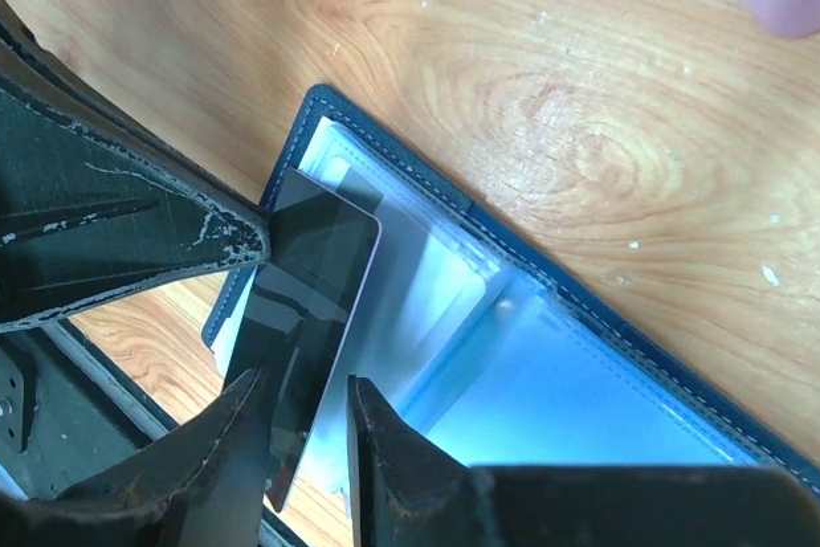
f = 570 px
[request] Work out how far the gripper fingertips are from the card holder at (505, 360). In cm, please. Roughly is fine. Answer in JSON.
[reply] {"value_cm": 5}
[request] does the grey credit card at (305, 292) fall within 1.2 centimeters of gripper tips
Answer in JSON.
[reply] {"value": false}
